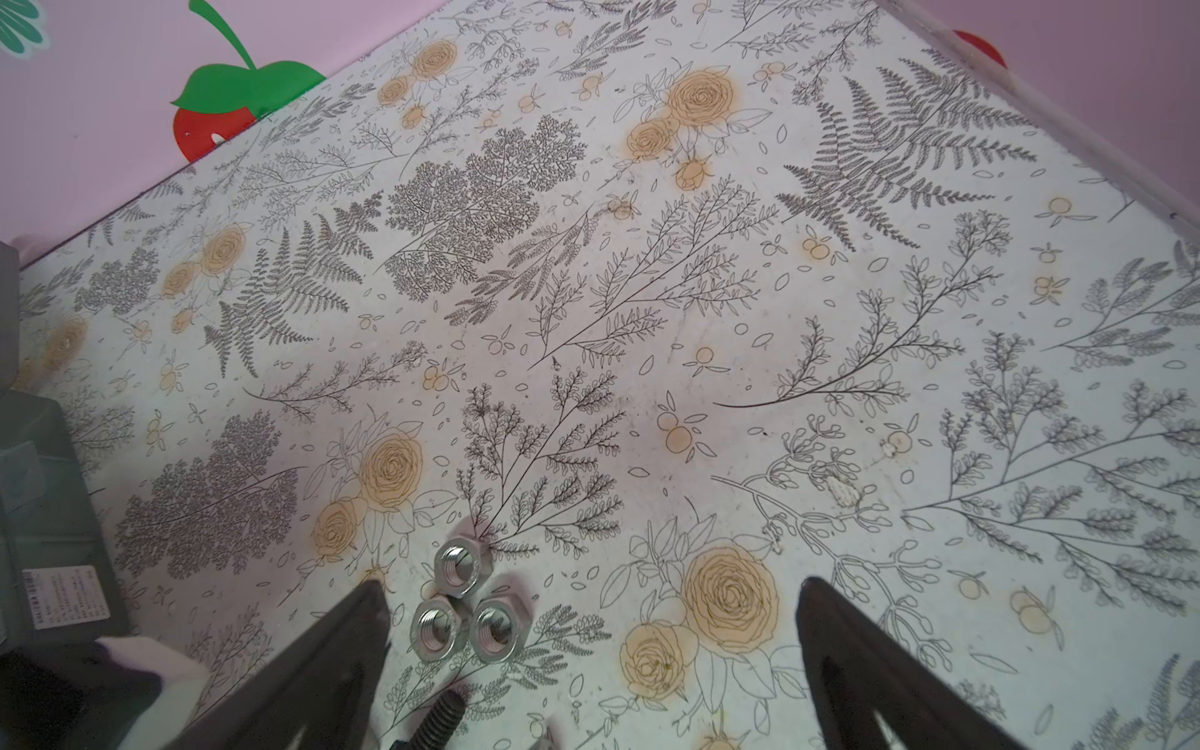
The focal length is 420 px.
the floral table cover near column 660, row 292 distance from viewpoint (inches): 9.2
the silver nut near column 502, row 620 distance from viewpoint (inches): 7.7
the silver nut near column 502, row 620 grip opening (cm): 2.8
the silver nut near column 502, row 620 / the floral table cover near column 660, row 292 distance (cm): 17.3
